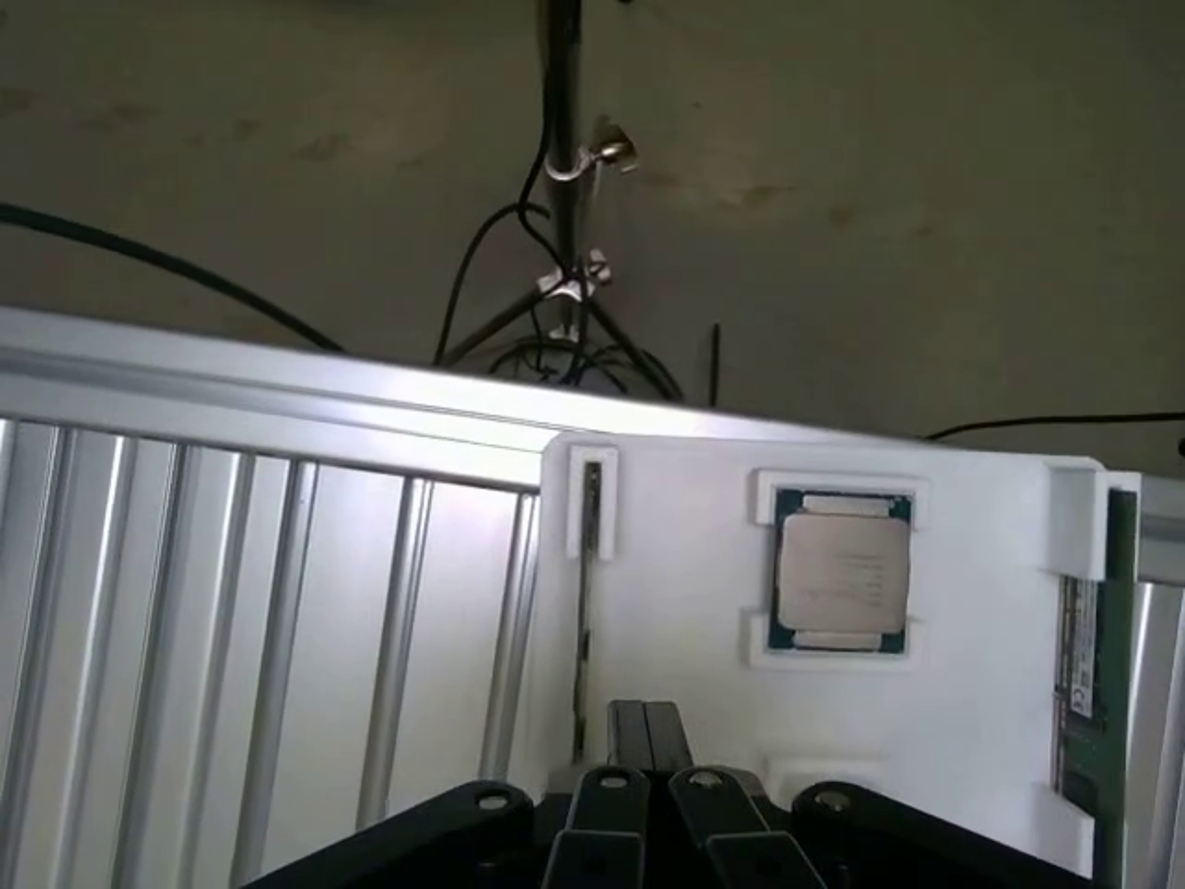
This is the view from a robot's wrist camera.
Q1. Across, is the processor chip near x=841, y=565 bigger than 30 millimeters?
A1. Yes

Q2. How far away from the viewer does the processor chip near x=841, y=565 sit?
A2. 0.234 meters

